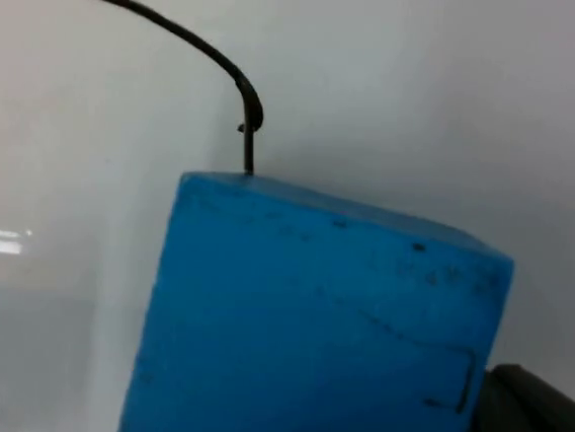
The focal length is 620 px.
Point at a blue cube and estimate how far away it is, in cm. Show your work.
Position in the image: (318, 339)
Opposite edges: (147, 313), (478, 394)
Span in pixels = sqrt((478 - 147)^2 + (394 - 313)^2) = 341 px
Physical span ≈ 5.1 cm
Distance = focal length * physical span / span in pixels = 620 * 5.1 / 341 = 9.3 cm
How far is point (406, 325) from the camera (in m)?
0.091
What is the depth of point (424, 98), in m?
0.134
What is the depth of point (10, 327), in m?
0.155
